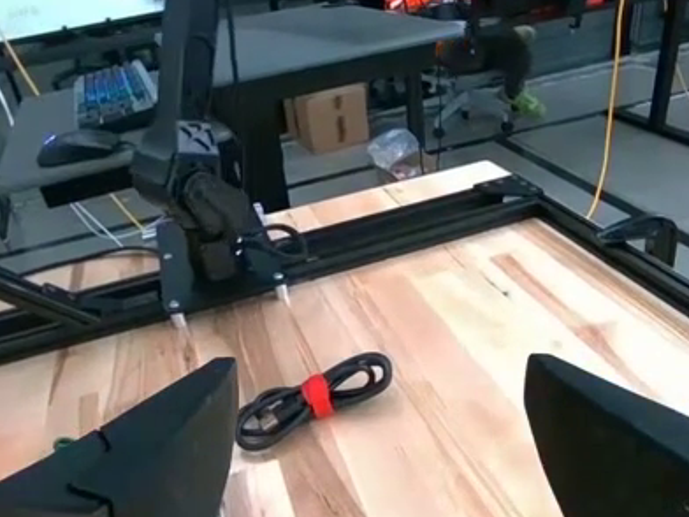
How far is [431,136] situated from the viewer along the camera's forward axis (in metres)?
3.258

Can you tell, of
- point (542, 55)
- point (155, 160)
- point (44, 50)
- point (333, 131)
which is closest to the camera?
point (155, 160)

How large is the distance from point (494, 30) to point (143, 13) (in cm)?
158.8

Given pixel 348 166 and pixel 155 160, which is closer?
pixel 155 160

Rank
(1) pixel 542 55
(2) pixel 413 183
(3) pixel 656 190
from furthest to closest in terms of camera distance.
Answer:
(1) pixel 542 55
(3) pixel 656 190
(2) pixel 413 183

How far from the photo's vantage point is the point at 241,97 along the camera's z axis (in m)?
0.870

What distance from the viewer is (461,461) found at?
38.0 centimetres

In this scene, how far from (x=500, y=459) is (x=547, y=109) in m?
3.374

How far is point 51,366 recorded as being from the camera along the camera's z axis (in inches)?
20.50

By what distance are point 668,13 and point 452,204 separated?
2739mm

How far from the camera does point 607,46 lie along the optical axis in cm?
386.9

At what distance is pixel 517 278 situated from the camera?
55.6 centimetres

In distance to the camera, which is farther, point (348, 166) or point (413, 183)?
point (348, 166)

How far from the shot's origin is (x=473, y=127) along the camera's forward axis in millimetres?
3307

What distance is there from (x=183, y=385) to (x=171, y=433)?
1.7 cm

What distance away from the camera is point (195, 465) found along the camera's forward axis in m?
0.080

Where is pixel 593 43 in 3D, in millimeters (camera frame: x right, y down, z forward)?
(1627, -1409, 3815)

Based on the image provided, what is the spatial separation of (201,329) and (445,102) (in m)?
3.114

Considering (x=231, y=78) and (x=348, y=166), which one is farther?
(x=348, y=166)

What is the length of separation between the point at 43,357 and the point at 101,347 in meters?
0.055

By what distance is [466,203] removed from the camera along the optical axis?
2.228ft

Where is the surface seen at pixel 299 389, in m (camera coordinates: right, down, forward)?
(-0.034, 0.099, 0.431)

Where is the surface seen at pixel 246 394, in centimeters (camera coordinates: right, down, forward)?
(-8.0, 11.1, 46.1)
